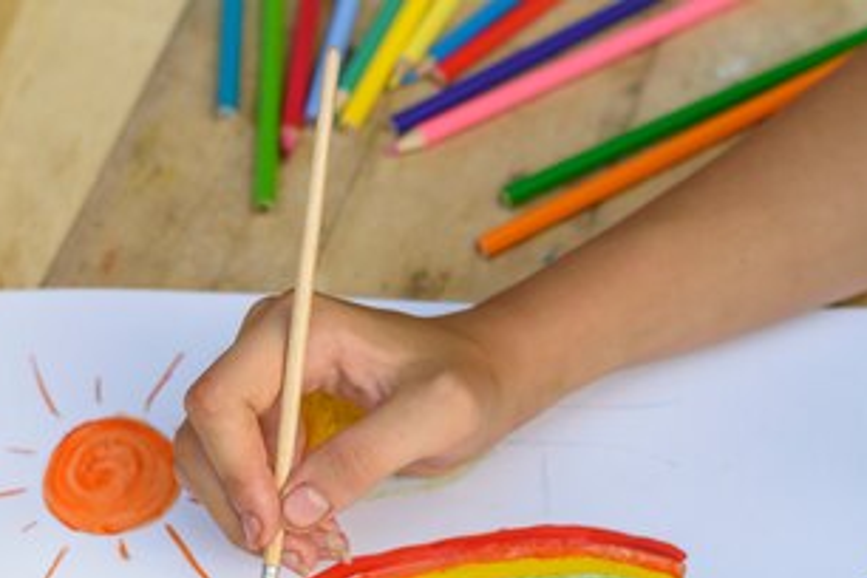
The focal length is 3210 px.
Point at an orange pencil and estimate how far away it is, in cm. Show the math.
Pixel: (647, 162)
Edges: (480, 250), (842, 63)
Apparent size = sqrt((842 - 480)^2 + (250 - 63)^2) = 407 px
Actual size: about 13.0 cm
Depth = focal length * actual size / apparent size = 3210 * 13.0 / 407 = 102.5 cm
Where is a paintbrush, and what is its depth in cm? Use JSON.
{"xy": [293, 366], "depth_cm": 90.2}
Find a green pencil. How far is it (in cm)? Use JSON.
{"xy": [681, 117], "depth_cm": 103.2}
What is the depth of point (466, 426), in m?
0.934
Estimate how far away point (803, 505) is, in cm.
94.7
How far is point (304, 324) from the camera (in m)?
0.900
